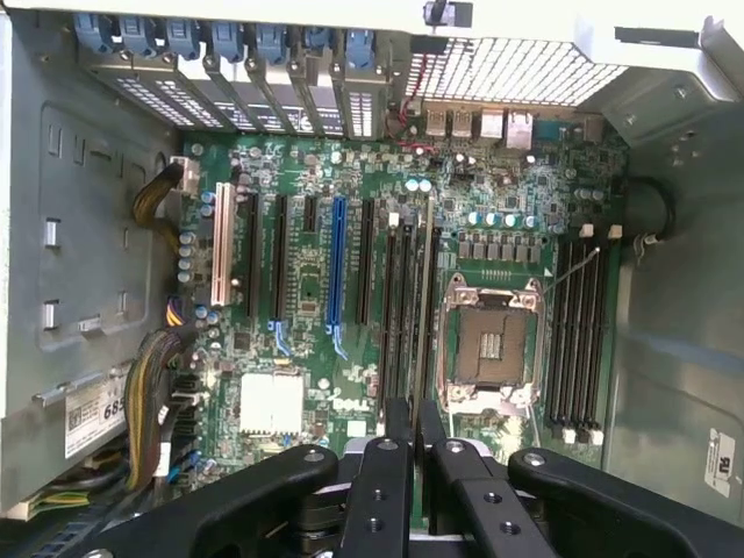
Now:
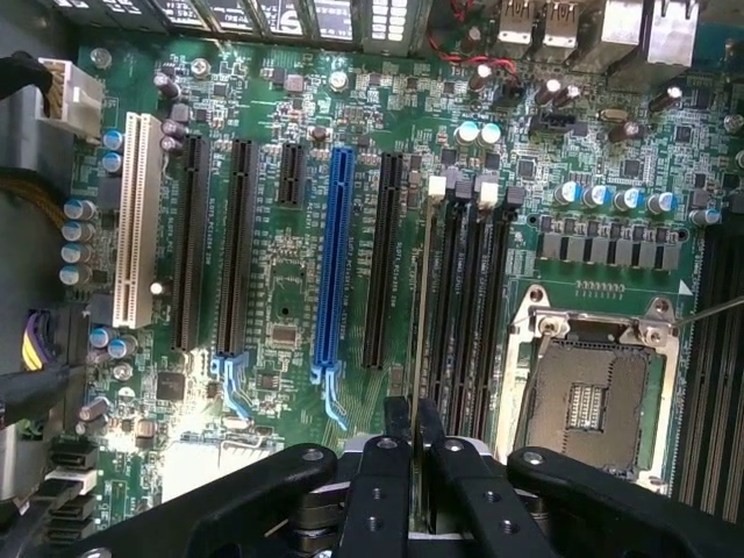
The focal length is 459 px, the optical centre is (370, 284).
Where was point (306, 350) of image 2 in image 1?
[322, 316]
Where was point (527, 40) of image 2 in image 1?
[442, 133]
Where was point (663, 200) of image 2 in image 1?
[528, 221]
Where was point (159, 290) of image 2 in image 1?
[236, 283]
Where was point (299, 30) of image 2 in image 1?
[311, 128]
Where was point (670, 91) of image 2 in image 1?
[528, 158]
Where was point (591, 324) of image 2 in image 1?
[491, 296]
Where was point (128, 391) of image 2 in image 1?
[216, 344]
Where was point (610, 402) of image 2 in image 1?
[505, 342]
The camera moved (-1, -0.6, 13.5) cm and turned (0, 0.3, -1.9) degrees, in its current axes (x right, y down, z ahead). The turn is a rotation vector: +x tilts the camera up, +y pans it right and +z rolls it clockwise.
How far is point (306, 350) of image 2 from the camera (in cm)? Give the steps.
In image 1: (322, 316)
Lens distortion: small
Without the rotation = (322, 316) rotated by (0, -0.3, 1.9) degrees = (319, 314)
Shift in y = 314 - 350 = -36 px
Pixels from centre = 314 - 284 = 30 px
Depth = (focal length * move down - pixels from centre * move ahead) / shift = (459 * (-0.6) - 30 * 13.5) / (-36) = (-275.4 - 405) / (-36) = -680.4 / (-36) = 18.9 cm
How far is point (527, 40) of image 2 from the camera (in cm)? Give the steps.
In image 1: (442, 133)
Lens distortion: small
Without the rotation = (442, 133) rotated by (0, -0.3, 1.9) degrees = (445, 136)
Shift in y = 136 - 40 = 96 px
Pixels from centre = 136 - 284 = -148 px
Depth = (focal length * move down - pixels from centre * move ahead) / shift = (459 * (-0.6) - (-148) * 13.5) / 96 = (-275.4 - (-1998)) / 96 = 1722.6 / 96 = 17.9 cm
